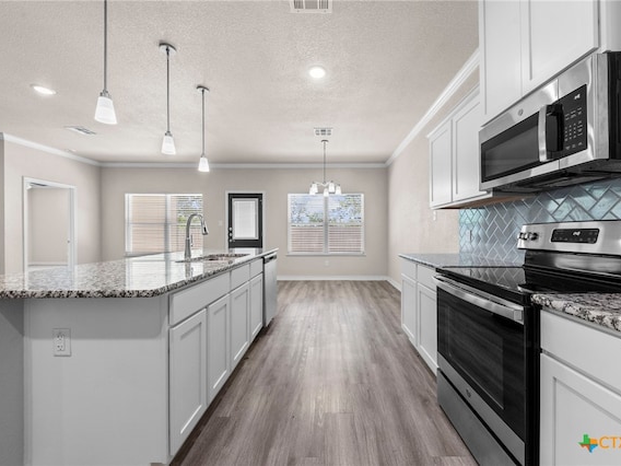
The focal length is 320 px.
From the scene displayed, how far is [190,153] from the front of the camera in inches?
262

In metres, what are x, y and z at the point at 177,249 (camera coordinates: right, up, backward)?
(-3.11, -0.40, -7.73)

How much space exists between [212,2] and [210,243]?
5986 millimetres

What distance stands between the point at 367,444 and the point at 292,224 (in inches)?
238

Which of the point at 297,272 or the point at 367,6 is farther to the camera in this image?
the point at 297,272

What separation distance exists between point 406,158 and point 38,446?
5.50m

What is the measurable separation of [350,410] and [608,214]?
1.76m

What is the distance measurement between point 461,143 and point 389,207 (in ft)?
15.8

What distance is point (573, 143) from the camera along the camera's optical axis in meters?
1.23

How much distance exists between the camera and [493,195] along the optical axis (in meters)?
2.00

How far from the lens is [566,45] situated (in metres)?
1.24

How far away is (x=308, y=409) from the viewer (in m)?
2.05

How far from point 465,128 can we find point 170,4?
7.44 ft

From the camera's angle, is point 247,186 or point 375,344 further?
point 247,186

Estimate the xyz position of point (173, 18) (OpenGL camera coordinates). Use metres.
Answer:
(-1.00, 1.58, -2.42)

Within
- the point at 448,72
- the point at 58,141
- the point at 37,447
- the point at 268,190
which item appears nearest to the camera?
the point at 37,447

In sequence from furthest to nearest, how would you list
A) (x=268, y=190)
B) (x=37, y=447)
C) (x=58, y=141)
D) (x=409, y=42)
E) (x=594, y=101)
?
(x=268, y=190) → (x=58, y=141) → (x=409, y=42) → (x=37, y=447) → (x=594, y=101)

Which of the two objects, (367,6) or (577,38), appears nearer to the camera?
(577,38)

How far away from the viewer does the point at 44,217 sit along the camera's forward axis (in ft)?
27.6

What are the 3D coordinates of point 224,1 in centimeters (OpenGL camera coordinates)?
(-58, 158, -224)

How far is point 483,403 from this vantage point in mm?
1422

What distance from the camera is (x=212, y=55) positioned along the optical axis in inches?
114

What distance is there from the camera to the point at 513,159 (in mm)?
1633
